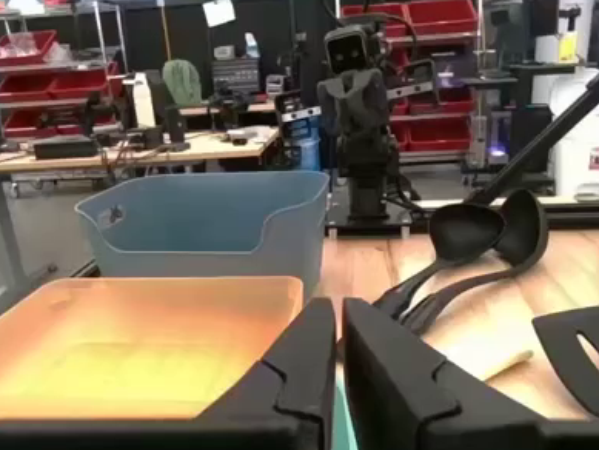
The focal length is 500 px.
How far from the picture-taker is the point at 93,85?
4.328m

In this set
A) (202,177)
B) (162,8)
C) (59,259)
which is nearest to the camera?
(202,177)

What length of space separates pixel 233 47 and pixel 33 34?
1.762m

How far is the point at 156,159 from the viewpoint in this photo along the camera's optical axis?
2147 millimetres

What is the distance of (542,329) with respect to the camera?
0.396 meters

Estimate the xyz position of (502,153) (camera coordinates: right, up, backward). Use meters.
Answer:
(1.480, 0.519, -3.667)

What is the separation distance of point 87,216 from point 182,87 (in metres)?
3.444

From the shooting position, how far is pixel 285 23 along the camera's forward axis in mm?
4321

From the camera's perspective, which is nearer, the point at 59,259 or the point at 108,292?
the point at 108,292

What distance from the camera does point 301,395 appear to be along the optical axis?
64 millimetres

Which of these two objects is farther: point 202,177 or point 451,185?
point 451,185

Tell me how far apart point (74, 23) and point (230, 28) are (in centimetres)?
146.2

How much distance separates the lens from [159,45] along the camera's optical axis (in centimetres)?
449.0

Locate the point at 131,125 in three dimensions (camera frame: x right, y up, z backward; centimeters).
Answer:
(-95.7, 56.4, -284.3)

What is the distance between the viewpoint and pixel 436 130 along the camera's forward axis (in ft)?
13.152

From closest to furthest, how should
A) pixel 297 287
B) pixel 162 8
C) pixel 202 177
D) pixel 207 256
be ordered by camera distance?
pixel 297 287
pixel 207 256
pixel 202 177
pixel 162 8

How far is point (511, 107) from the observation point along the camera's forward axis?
11.802 feet

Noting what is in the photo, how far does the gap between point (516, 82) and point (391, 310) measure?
3.505 metres

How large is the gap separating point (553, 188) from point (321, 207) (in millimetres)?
3364

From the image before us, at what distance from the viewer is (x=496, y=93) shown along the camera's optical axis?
12.011 ft

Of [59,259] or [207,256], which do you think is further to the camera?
[59,259]

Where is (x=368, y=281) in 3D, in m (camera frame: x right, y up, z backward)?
(0.083, -0.068, -0.602)

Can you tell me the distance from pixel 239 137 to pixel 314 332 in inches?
93.39
